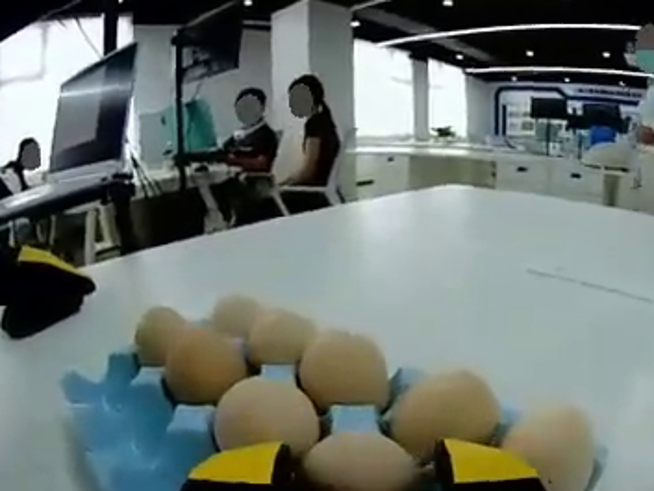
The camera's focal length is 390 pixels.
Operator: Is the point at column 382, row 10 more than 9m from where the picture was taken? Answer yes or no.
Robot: no
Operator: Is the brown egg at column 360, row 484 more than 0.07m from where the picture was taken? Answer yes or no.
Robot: yes
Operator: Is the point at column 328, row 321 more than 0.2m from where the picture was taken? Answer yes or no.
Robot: yes
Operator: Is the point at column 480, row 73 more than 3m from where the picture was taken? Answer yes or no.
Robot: yes
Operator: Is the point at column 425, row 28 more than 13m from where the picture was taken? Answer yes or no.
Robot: no
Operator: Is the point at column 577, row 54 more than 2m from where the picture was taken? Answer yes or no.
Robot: yes
